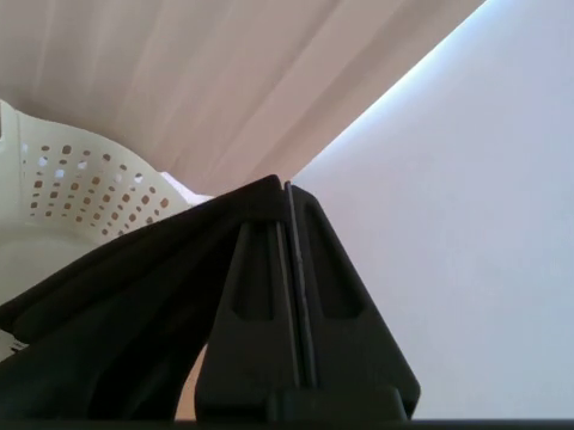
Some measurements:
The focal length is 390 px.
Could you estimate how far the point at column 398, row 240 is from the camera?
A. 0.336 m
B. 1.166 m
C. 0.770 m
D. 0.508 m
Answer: C. 0.770 m
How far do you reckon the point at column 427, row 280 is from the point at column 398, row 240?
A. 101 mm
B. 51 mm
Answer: A. 101 mm
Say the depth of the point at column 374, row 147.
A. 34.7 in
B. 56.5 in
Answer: A. 34.7 in
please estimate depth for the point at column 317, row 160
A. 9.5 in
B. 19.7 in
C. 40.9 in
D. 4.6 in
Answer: C. 40.9 in
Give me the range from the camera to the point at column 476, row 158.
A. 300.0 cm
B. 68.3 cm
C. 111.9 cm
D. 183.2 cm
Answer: B. 68.3 cm
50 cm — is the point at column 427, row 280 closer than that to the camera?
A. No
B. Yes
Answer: A. No
